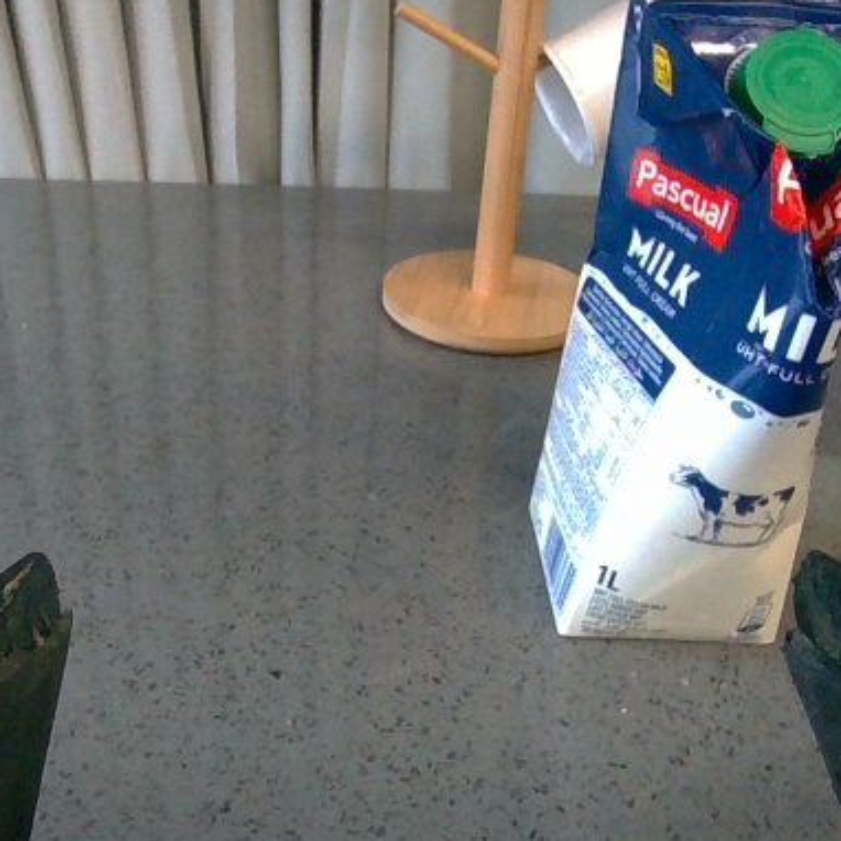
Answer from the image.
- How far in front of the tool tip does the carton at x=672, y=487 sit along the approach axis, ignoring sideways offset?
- 12.5 centimeters
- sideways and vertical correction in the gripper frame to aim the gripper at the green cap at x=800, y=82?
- right 10.8 centimeters / up 2.5 centimeters
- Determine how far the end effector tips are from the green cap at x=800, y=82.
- 18.5 centimeters
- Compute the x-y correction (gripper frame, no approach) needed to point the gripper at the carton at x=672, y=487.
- right 8.9 centimeters / down 8.2 centimeters
